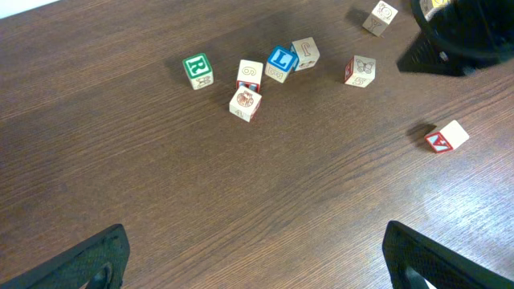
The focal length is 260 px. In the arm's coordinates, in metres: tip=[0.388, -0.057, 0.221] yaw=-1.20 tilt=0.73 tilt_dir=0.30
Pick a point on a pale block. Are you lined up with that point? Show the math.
Pale block: at (245, 103)
Spot straight below the gripper: (244, 222)
Gap right in the image ≈ -0.002 m
Gap up in the image ≈ 0.142 m
Image right, in the arm's axes = (cos(yaw), sin(yaw)) = (cos(-1.20), sin(-1.20)) = (0.362, -0.932)
Image up, in the arm's axes = (-sin(yaw), cos(yaw)) = (0.932, 0.362)
Move = gap right * image right + gap up * image up = -0.002 * (0.362, -0.932) + 0.142 * (0.932, 0.362) = (0.132, 0.053) m
Goal = tip + move = (0.388, -0.057) + (0.132, 0.053) = (0.520, -0.004) m
Distance to move = sqrt(0.132^2 + 0.053^2) = 0.142 m
Lined up (within 0.02 m)? 0.142 >= 0.02, so no
